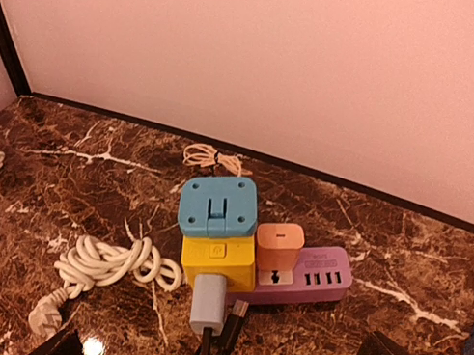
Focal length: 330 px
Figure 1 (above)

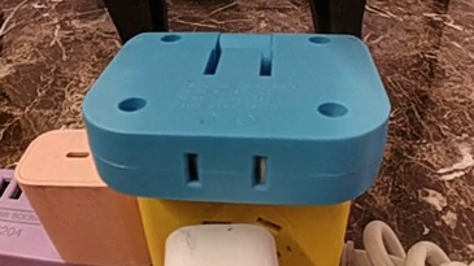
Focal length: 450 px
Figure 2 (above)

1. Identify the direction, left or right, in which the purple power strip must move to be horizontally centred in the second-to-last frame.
left
